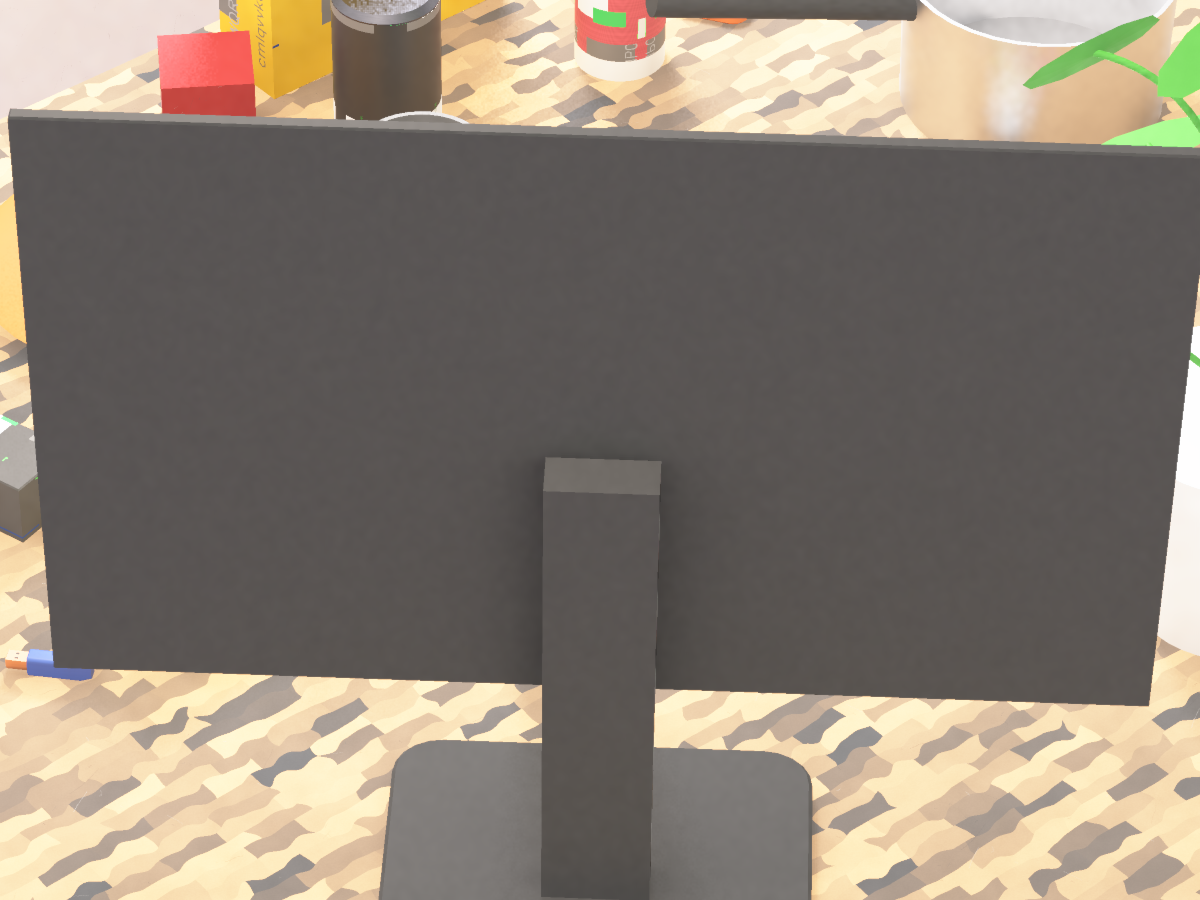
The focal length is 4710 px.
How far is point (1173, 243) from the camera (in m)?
2.143
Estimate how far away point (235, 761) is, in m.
2.478
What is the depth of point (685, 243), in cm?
215.4
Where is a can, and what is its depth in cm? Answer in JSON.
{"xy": [385, 57], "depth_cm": 281.1}
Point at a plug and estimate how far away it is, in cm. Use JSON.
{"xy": [43, 665], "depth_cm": 252.0}
